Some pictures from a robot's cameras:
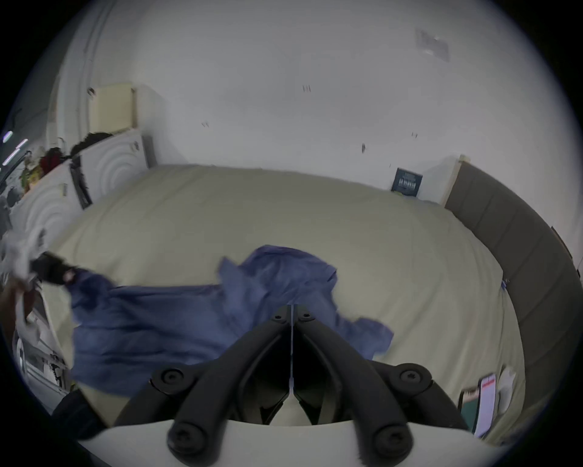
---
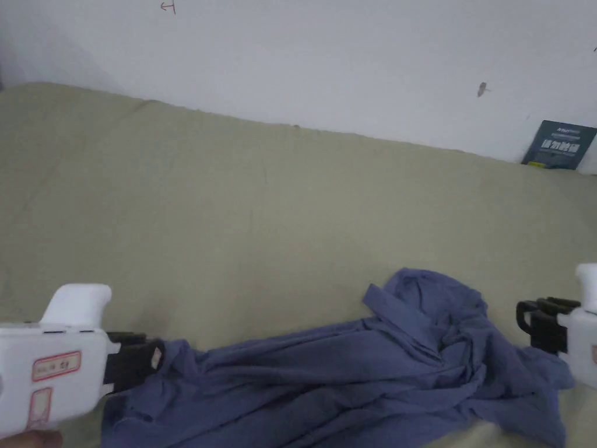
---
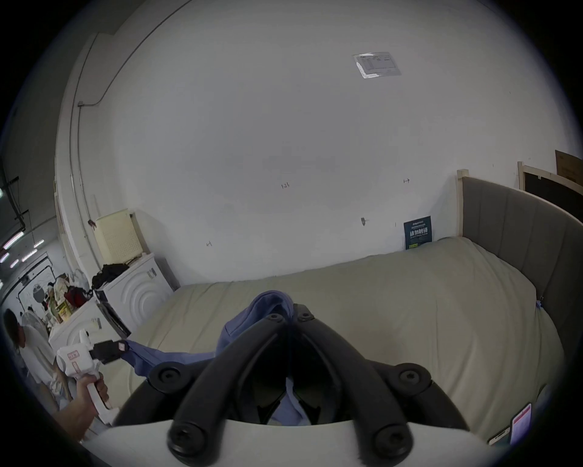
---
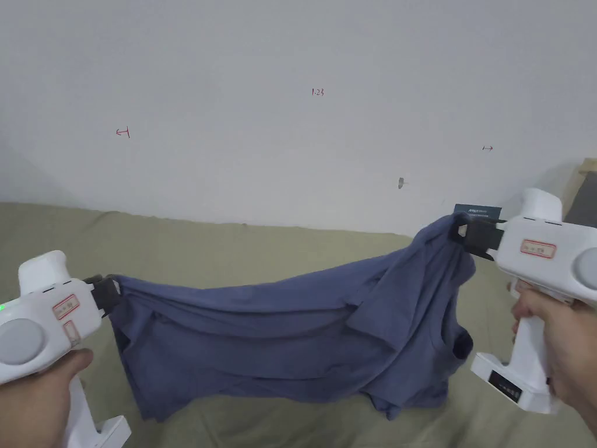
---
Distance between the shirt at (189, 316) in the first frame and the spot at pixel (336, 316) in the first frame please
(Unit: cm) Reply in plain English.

I'd say 25.6 centimetres.

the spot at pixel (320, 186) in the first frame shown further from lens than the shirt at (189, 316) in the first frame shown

yes

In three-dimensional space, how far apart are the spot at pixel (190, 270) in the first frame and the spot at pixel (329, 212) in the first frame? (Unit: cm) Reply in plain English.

Roughly 43.8 centimetres.

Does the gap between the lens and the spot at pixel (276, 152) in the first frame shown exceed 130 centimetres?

no

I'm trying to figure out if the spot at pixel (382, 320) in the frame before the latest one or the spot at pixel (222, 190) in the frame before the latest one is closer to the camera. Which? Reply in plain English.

The spot at pixel (382, 320) in the frame before the latest one is nearer the lens.

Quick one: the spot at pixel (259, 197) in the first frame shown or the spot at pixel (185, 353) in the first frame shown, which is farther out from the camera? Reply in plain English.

The spot at pixel (259, 197) in the first frame shown, by depth.

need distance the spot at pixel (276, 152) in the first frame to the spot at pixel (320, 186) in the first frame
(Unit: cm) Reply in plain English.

About 38.5 centimetres apart.

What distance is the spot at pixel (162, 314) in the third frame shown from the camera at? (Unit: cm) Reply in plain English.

The spot at pixel (162, 314) in the third frame shown sits about 84.1 centimetres away.

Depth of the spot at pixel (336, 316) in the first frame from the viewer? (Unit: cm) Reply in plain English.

Depth: 26.4 centimetres.

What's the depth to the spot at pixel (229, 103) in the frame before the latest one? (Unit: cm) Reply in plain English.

The depth is 74.1 centimetres.

